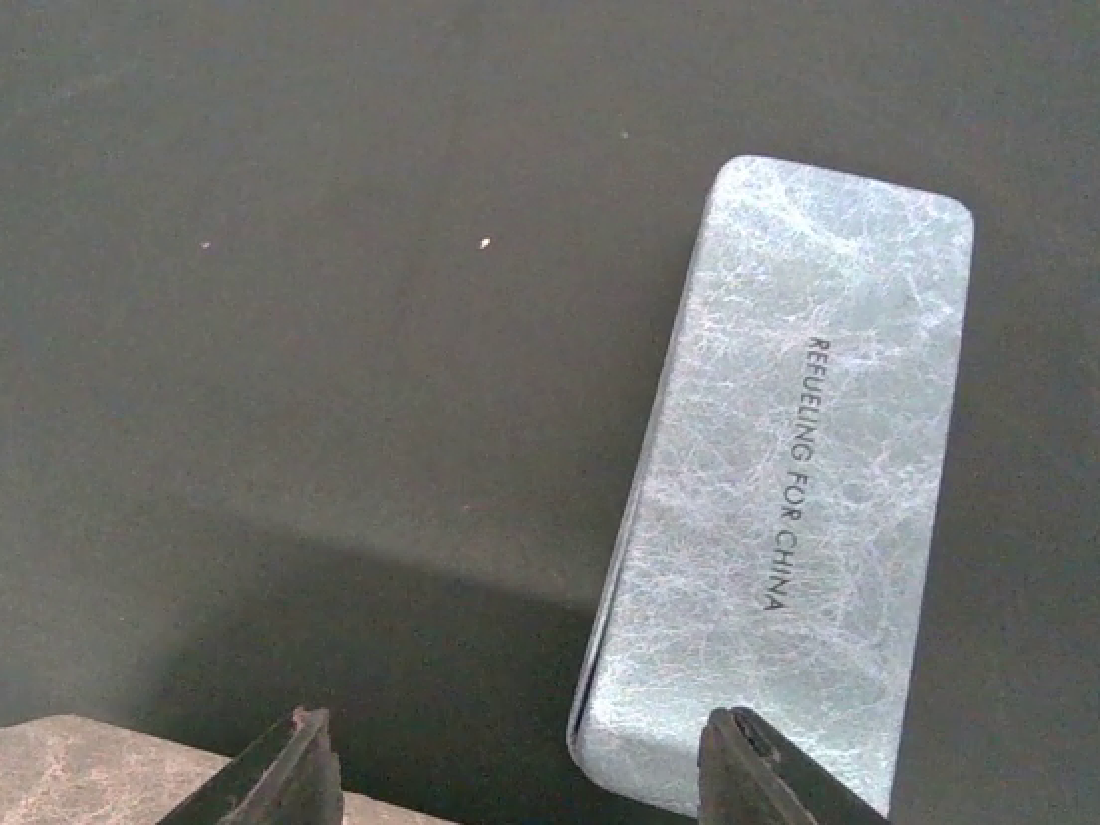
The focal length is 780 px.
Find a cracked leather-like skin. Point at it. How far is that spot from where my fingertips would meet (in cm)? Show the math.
Where the fingertips would meet: at (520, 752), depth ≈ 9.6 cm
Cracked leather-like skin: at (770, 568), depth ≈ 17.2 cm
Ahead = object depth - fingertip depth = 17.2 - 9.6 = 7.6 cm
Right of the fingertips ≈ 5.7 cm
Down from the fingertips ≈ -1.4 cm
Straight-line distance = √(ahead² + right² + down²) = √(7.6² + 5.7² + (-1.4)²) = 9.6 cm
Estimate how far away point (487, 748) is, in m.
0.198
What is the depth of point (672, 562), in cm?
17.3
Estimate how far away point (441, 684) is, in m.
0.203
